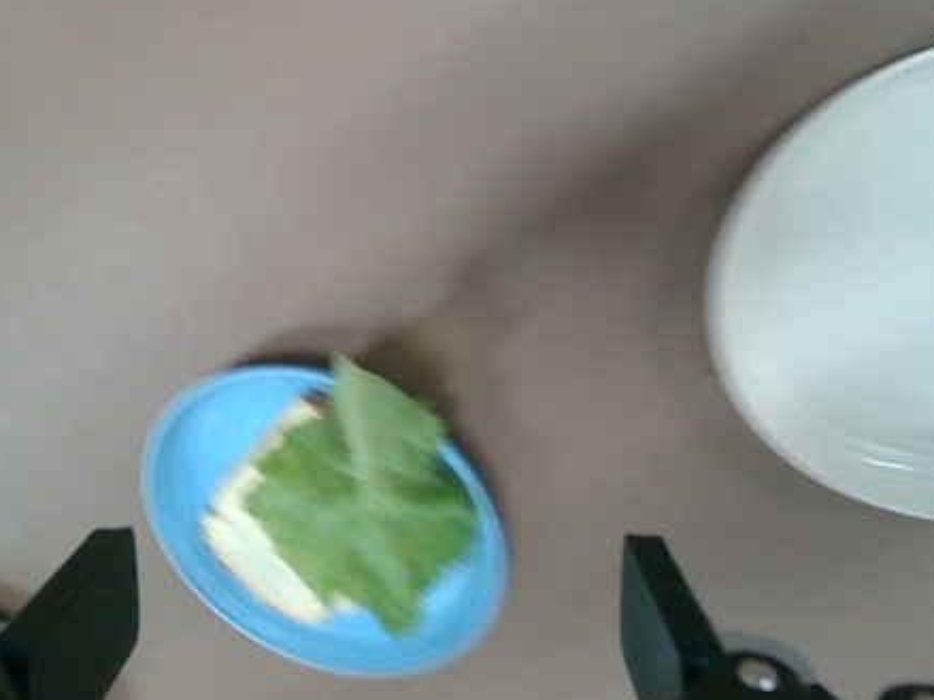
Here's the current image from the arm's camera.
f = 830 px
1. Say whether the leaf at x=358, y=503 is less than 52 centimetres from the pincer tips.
yes
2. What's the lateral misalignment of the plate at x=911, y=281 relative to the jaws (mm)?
199 millimetres right, roughly.
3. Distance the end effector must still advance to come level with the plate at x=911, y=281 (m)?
Close to 0.163 metres.
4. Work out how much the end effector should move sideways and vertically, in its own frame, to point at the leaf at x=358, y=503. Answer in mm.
Move the gripper 26 millimetres left and 85 millimetres down.
